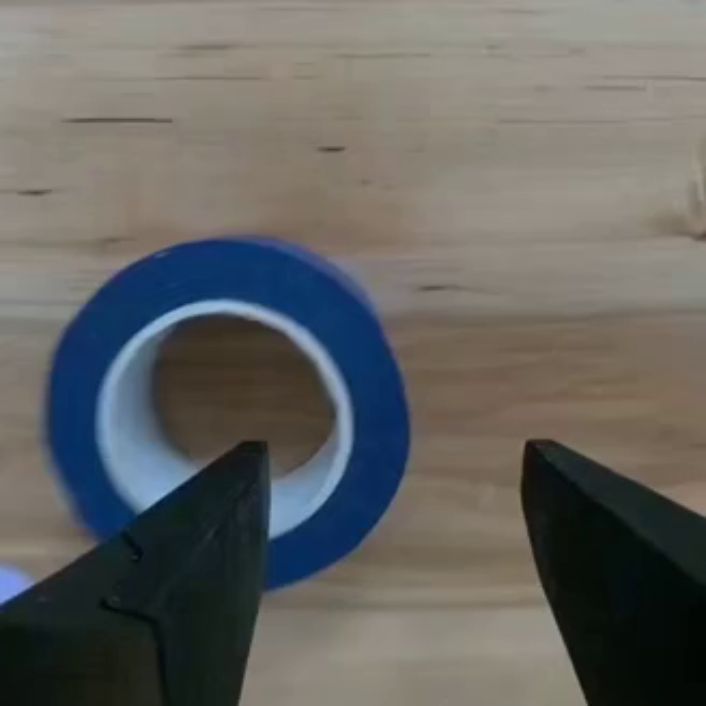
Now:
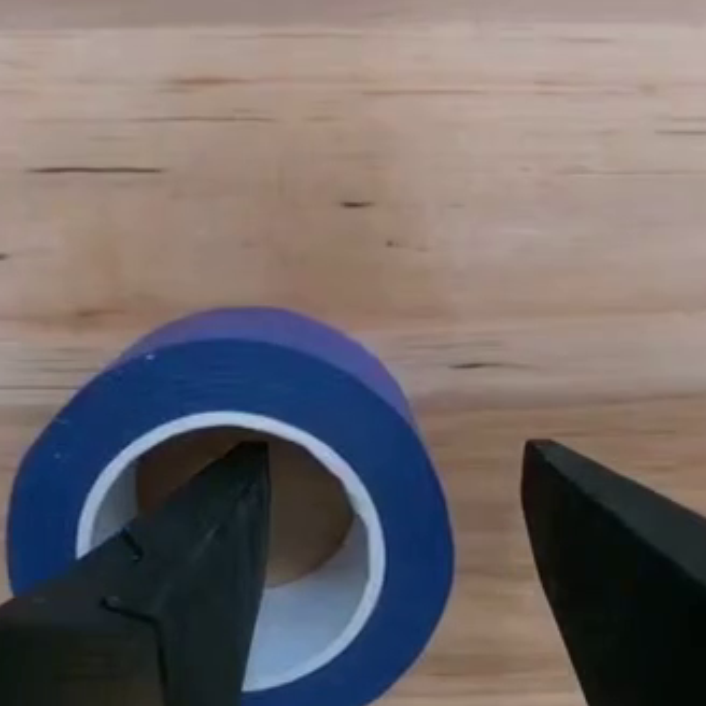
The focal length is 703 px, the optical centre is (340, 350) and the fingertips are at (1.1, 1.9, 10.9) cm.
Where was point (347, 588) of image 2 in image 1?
[318, 470]
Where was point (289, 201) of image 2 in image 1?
[277, 146]
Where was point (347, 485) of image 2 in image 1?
[322, 368]
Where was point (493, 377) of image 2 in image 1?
[452, 299]
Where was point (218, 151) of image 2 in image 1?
[220, 105]
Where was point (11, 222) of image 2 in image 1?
[54, 164]
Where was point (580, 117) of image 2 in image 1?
[520, 75]
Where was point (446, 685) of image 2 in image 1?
[404, 576]
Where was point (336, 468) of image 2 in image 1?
[313, 353]
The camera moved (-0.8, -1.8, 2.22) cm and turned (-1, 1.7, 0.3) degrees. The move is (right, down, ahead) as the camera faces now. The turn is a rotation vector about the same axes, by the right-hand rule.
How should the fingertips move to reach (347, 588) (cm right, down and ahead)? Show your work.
In image 1: (318, 470)
Lens distortion: small
Without the rotation = (318, 470) rotated by (1, -1.7, -0.3) degrees = (298, 458)
Disparity in y = 458 − 588 = -130 px
Pixels from centre = 458 − 350 = 108 px
Depth = (focal length × move down − pixels from centre × move ahead) / disparity = (703 × (-1.8) − 108 × 2.22) / (-130) = (-1265.4 − 239.76) / (-130) = -1505.16 / (-130) = 11.6 cm
Right of the camera = (x − centre x) × depth / focal length = (347 − 340) × 11.6 / 703 = 0.1 cm
Down from the camera = (y − centre y) × depth / focal length = (588 − 350) × 11.6 / 703 = 3.9 cm
From the fingertips = (right, down, depth) − fingertips = (0.1, 3.9, 11.6) − (1.1, 1.9, 10.9) = (-1.0, 2.0, 0.7) cm
Would closing now pinch that exact spot? no
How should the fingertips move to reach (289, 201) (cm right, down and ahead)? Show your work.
In image 1: (277, 146)
Lens distortion: small
Without the rotation = (277, 146) rotated by (1, -1.7, -0.3) degrees = (254, 132)
Disparity in y = 132 − 201 = -69 px
Pixels from centre = 132 − 350 = -218 px
Depth = (focal length × move down − pixels from centre × move ahead) / disparity = (703 × (-1.8) − (-218) × 2.22) / (-69) = (-1265.4 − (-483.96)) / (-69) = -781.44 / (-69) = 11.3 cm
Right of the camera = (x − centre x) × depth / focal length = (289 − 340) × 11.3 / 703 = -0.8 cm
Down from the camera = (y − centre y) × depth / focal length = (201 − 350) × 11.3 / 703 = -2.4 cm
From the fingertips = (right, down, depth) − fingertips = (-0.8, -2.4, 11.3) − (1.1, 1.9, 10.9) = (-1.9, -4.3, 0.4) cm
Would closing now pinch that exact spot? no
